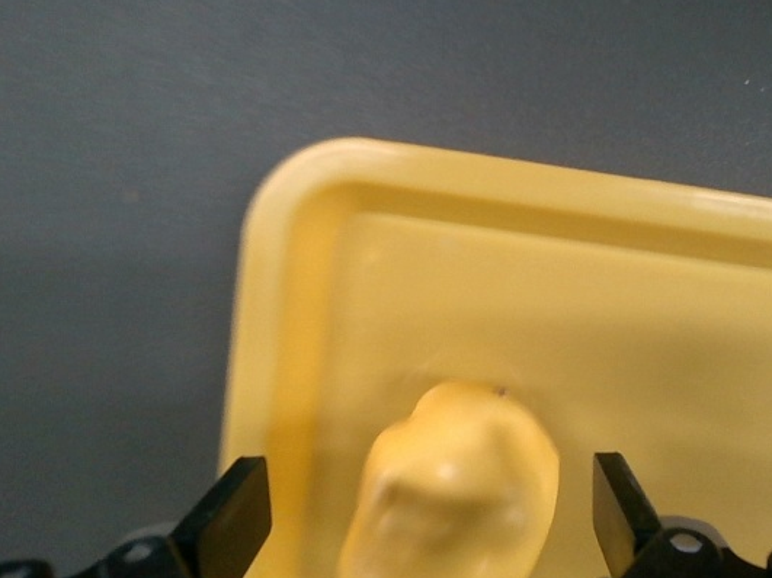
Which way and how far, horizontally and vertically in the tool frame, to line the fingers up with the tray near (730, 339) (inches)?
It's 4.5 in right and 1.3 in up.
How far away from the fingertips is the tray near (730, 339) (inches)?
My estimate: 5.2 in.
